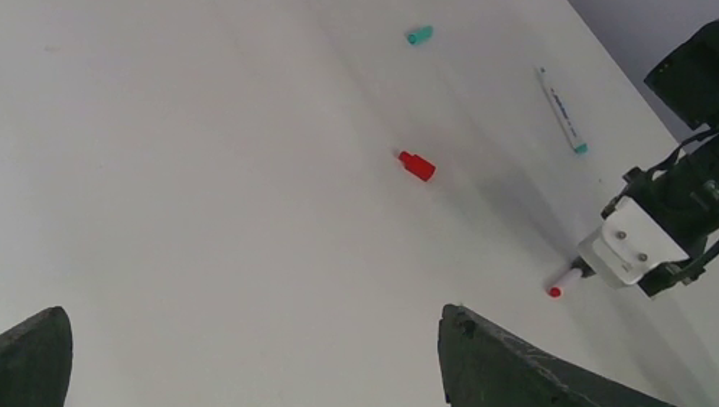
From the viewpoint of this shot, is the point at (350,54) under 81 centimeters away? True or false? true
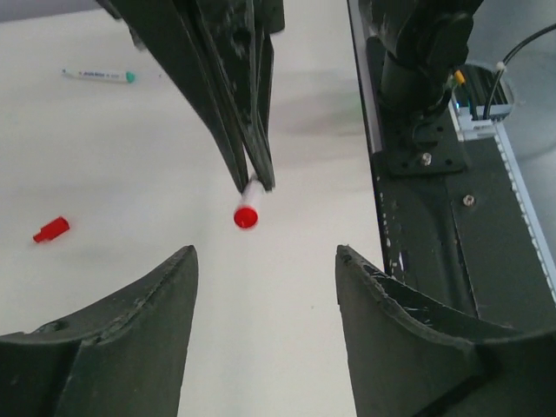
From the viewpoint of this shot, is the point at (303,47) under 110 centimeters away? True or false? true
